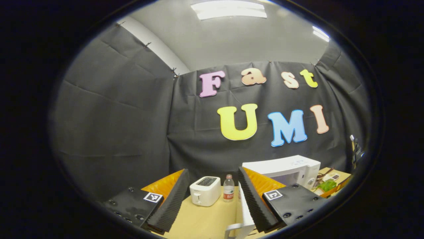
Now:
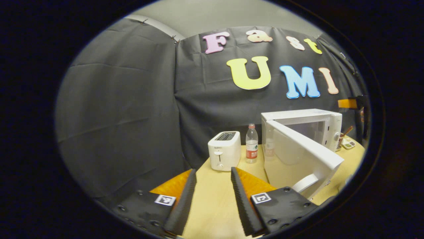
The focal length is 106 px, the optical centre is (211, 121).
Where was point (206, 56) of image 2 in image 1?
[200, 100]
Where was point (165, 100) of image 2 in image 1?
[158, 141]
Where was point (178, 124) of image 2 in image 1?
[167, 163]
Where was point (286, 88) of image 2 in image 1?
[271, 137]
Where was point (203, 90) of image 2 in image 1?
[193, 135]
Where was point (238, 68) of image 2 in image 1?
[227, 118]
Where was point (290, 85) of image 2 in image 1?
[276, 134]
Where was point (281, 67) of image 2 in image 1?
[269, 115]
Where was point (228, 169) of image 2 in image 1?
[204, 208]
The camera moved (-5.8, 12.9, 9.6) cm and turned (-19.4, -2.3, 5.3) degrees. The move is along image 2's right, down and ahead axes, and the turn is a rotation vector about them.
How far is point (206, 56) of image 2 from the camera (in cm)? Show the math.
Same point in image 1: (200, 100)
Lens distortion: too large to triangulate
Depth ≈ 80.8 cm
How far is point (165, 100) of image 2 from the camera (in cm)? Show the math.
Same point in image 1: (158, 141)
Lens distortion: too large to triangulate
Depth ≈ 75.1 cm
